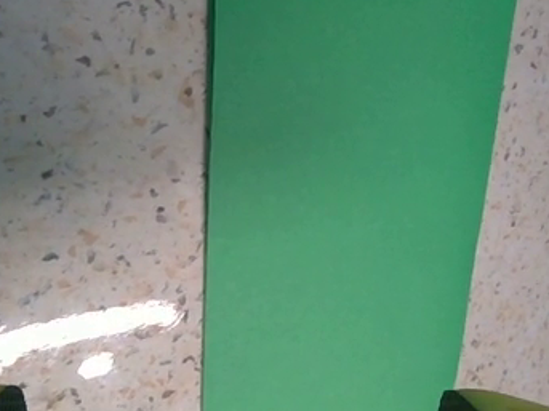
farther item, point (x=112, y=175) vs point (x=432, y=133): point (x=432, y=133)
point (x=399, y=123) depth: 171 mm
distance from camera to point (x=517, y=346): 251 mm
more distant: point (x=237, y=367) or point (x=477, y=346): point (x=477, y=346)
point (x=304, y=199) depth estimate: 155 mm
